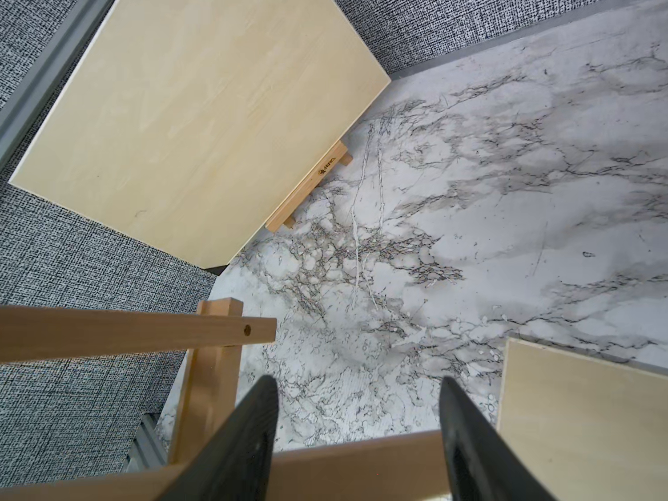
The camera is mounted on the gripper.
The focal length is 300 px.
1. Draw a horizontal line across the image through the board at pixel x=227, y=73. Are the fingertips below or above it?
below
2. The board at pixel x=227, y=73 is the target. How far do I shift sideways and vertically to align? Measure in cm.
17.9 cm to the left; 8.0 cm up
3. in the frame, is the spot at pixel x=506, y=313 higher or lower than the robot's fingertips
higher
